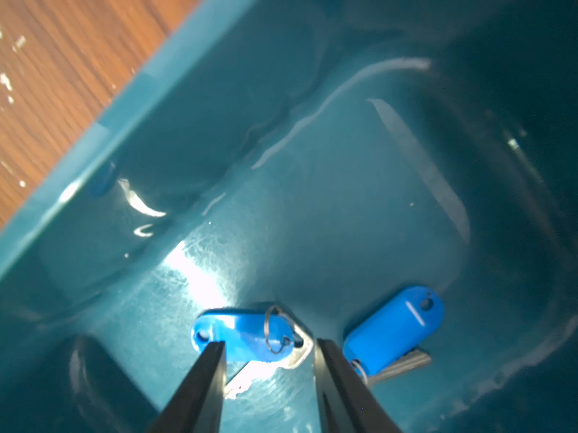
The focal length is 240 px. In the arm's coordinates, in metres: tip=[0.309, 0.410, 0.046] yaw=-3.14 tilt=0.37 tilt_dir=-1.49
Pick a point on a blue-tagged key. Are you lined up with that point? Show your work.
Blue-tagged key: pixel (240, 338)
Where the gripper would land: (273, 332)
Error right in the image ≈ -0.016 m
Error up in the image ≈ -0.003 m
Image right, in the arm's axes = (cos(yaw), sin(yaw)) = (cos(-3.14), sin(-3.14)) = (-1.000, -0.002)
Image up, in the arm's axes = (-sin(yaw), cos(yaw)) = (0.002, -1.000)
Move = error right * image right + error up * image up = -0.016 * (-1.000, -0.002) + (-0.003) * (0.002, -1.000) = (0.016, 0.003) m
Target = tip + move = (0.309, 0.410) + (0.016, 0.003) = (0.325, 0.413) m
Length of the move = sqrt(0.016^2 + 0.003^2) = 0.016 m
Lined up (within 0.02 m)? 0.016 < 0.02, so yes
